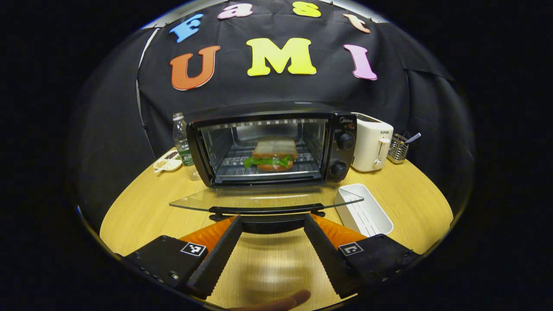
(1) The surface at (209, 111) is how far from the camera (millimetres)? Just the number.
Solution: 593
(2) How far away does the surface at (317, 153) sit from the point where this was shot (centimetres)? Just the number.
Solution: 29.4
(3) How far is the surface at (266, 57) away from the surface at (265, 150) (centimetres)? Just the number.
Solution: 55.3
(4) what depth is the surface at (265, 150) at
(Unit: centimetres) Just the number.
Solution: 30.6
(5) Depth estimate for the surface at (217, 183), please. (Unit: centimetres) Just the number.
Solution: 29.3
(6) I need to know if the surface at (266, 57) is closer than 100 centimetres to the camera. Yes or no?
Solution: yes
